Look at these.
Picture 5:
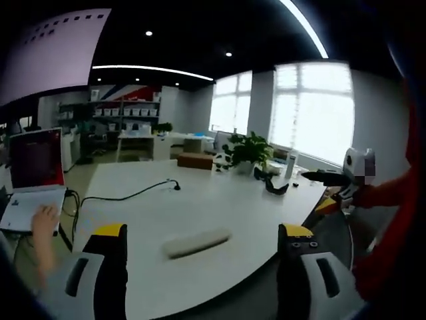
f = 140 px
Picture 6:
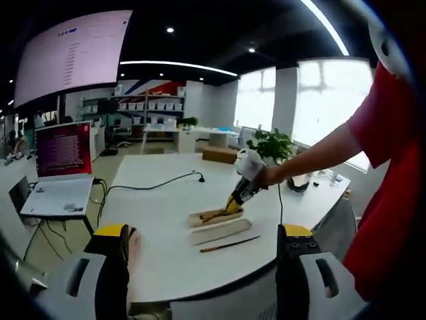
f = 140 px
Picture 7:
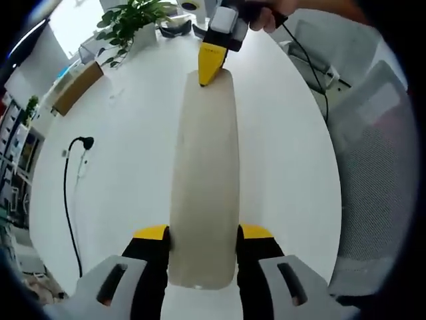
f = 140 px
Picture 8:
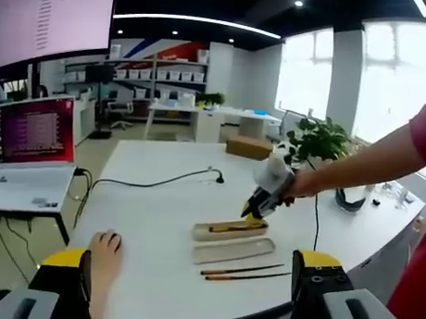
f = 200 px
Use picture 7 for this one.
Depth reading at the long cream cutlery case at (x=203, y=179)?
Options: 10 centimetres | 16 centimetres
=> 10 centimetres
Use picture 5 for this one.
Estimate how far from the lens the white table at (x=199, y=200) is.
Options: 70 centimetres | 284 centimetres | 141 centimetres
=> 70 centimetres
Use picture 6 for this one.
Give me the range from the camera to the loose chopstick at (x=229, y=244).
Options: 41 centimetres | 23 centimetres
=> 41 centimetres
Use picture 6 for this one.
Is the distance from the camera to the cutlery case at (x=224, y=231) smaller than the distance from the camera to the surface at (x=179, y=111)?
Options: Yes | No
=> Yes
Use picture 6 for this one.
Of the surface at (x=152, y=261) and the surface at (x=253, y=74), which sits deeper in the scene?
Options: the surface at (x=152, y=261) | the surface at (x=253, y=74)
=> the surface at (x=253, y=74)
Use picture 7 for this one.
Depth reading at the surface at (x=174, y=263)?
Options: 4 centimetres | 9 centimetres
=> 9 centimetres
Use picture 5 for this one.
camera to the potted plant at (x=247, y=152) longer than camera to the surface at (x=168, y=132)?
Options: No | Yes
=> No
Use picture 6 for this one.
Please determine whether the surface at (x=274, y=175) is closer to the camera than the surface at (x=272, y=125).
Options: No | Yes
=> Yes
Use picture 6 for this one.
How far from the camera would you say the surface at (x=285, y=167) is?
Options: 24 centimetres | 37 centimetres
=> 37 centimetres
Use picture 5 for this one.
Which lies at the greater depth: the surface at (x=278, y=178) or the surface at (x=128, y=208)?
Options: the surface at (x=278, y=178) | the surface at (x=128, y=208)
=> the surface at (x=278, y=178)
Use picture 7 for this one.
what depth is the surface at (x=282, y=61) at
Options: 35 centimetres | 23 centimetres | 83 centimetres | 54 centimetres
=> 35 centimetres
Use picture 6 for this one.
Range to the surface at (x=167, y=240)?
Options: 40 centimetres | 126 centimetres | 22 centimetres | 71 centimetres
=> 40 centimetres
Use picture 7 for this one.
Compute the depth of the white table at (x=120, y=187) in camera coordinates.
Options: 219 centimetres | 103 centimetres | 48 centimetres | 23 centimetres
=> 23 centimetres
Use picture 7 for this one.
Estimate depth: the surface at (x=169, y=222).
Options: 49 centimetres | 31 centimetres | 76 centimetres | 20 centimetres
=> 20 centimetres
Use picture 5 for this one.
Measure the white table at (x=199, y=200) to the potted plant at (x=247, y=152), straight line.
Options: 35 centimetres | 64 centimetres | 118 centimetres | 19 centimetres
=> 64 centimetres
